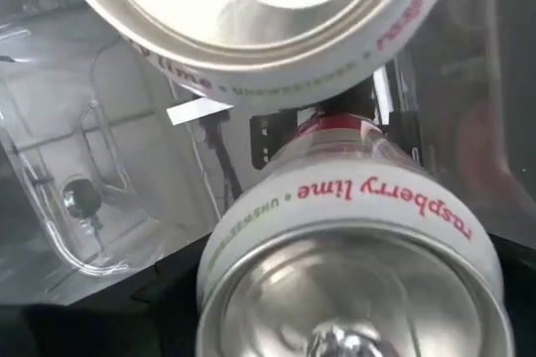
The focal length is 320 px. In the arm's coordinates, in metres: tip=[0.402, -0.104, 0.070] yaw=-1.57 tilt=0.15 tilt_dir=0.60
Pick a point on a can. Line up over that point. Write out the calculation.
Can: pixel (350, 263)
Where the gripper would land: (341, 184)
Error right in the image ≈ 0.001 m
Error up in the image ≈ 0.015 m (measured in the arm's xy plane; from this camera angle, the point appears below the landing spot)
Image right, in the arm's axes = (cos(yaw), sin(yaw)) = (cos(-1.57), sin(-1.57)) = (0.001, -1.000)
Image up, in the arm's axes = (-sin(yaw), cos(yaw)) = (1.000, 0.001)
Move = error right × image right + error up × image up = 0.001 × (0.001, -1.000) + 0.015 × (1.000, 0.001) = (0.015, -0.001) m
New position = tip + move = (0.402, -0.104) + (0.015, -0.001) = (0.417, -0.105) m
Length of the move = √(0.015² + (-0.001)²) = 0.015 m
Already lined up (within 0.02 m)? 0.015 < 0.02, so yes
